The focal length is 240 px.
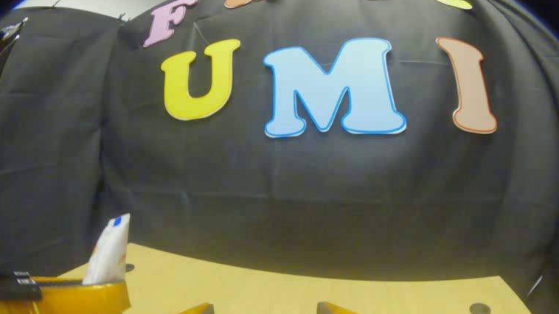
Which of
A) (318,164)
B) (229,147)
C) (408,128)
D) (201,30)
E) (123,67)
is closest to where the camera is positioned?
(408,128)

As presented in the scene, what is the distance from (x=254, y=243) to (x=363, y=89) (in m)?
0.553

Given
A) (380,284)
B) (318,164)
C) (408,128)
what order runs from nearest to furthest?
(380,284) < (408,128) < (318,164)

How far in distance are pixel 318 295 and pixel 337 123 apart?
43.9cm

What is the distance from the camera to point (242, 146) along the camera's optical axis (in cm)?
66.1

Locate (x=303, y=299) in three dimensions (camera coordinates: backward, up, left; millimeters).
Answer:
(-368, -300, -49)

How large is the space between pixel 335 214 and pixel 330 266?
0.535 ft

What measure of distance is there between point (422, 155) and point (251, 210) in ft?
1.565

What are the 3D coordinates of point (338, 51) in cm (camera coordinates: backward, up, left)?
(-56.5, 33.0, -15.4)

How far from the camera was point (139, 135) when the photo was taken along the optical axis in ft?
2.647

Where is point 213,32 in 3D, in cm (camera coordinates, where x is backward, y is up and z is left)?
(-73.0, 53.5, 22.5)

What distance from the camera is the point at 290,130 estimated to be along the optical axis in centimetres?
61.2

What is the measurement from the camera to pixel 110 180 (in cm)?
86.0

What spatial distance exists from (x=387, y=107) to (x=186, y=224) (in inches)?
28.41

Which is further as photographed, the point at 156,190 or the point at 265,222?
the point at 156,190

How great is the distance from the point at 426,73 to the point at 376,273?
59.3cm

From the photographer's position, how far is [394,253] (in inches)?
19.42

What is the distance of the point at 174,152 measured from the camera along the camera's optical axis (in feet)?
2.451

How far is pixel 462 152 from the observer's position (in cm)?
43.8

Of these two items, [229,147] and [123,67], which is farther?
[123,67]

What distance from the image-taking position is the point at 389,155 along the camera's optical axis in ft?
1.675

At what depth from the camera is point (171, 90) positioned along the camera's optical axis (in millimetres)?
766

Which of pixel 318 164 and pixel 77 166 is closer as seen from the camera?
pixel 318 164
